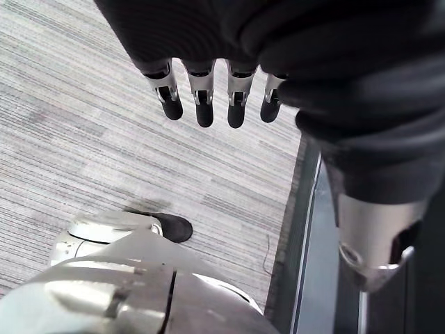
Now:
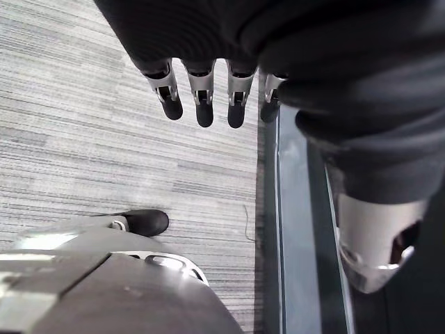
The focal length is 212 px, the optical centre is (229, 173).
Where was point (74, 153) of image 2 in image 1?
[124, 149]
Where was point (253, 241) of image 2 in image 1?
[270, 274]
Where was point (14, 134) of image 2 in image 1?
[79, 121]
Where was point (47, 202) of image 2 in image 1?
[91, 187]
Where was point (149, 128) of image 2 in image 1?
[194, 139]
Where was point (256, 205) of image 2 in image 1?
[280, 238]
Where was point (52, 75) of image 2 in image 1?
[123, 77]
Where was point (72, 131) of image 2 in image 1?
[127, 129]
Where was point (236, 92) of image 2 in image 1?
on the gripper
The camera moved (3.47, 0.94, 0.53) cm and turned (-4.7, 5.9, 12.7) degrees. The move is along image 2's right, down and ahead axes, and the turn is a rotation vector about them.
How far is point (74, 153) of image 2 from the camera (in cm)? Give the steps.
In image 1: (124, 149)
Lens distortion: small
With the camera's turn undone = (124, 149) rotated by (4.7, -5.9, -12.7) degrees = (89, 157)
Shift in x = 89 - 74 = 15 px
Pixels from centre = 89 - 229 = -140 px
Depth = (focal length * move right - pixels from centre * move ahead) / shift = (212 * 3.47 - (-140) * 0.53) / 15 = (735.64 - (-74.2)) / 15 = 809.84 / 15 = 54.0 cm
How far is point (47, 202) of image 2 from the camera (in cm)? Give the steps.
In image 1: (91, 187)
Lens distortion: small
With the camera's turn undone = (91, 187) rotated by (4.7, -5.9, -12.7) degrees = (64, 205)
Shift in x = 64 - 47 = 17 px
Pixels from centre = 64 - 229 = -165 px
Depth = (focal length * move right - pixels from centre * move ahead) / shift = (212 * 3.47 - (-165) * 0.53) / 17 = (735.64 - (-87.45)) / 17 = 823.09 / 17 = 48.4 cm
